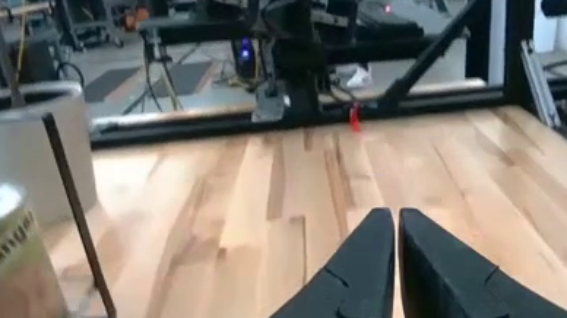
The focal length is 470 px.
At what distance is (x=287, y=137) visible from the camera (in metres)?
0.758

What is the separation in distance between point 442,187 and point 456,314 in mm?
505

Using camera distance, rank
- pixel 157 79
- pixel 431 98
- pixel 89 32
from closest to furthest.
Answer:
pixel 431 98 < pixel 157 79 < pixel 89 32

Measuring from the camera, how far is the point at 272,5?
0.561 m

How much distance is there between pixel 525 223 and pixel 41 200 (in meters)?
0.530

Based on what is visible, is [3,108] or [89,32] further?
[89,32]

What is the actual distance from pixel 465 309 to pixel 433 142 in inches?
25.23

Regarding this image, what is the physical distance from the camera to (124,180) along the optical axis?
68.8 centimetres

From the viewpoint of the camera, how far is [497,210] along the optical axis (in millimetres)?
474

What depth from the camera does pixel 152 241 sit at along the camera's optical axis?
1.724 ft

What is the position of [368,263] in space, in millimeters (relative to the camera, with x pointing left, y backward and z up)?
(-14, -75, -17)

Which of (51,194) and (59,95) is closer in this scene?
(51,194)

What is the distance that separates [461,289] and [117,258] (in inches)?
19.01

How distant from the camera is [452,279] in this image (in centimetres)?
6.8

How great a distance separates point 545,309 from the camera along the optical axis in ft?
0.189

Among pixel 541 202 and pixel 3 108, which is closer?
pixel 541 202

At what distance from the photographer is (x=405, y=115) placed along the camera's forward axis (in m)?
0.783

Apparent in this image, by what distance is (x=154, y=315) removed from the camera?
1.355ft

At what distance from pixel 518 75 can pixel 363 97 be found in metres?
0.269

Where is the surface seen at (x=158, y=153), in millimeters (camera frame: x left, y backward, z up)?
(190, -769, 9)

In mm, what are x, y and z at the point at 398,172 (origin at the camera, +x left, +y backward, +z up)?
(-147, -592, -18)

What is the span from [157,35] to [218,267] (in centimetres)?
89.6

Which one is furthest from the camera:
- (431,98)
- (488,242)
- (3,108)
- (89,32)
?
(89,32)
